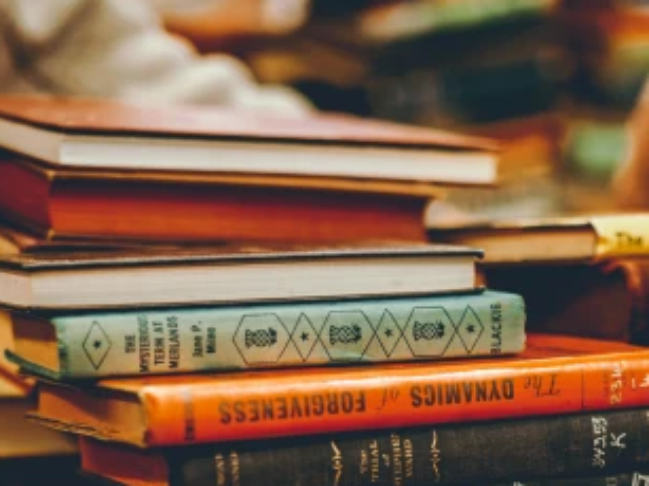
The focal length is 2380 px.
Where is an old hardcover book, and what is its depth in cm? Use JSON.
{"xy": [356, 398], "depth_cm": 91.6}
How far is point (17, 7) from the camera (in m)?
1.271
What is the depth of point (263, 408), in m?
0.897
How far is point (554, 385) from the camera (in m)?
0.952
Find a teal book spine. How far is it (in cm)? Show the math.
Position in the image: (284, 337)
Opposite edges: (13, 353), (521, 320)
Apparent size = √((521 − 13)² + (353 − 320)²) = 509 px
True size ≈ 20.0 cm
Distance from the camera = focal length × true size / apparent size = 2380 × 20.0 / 509 = 93.5 cm
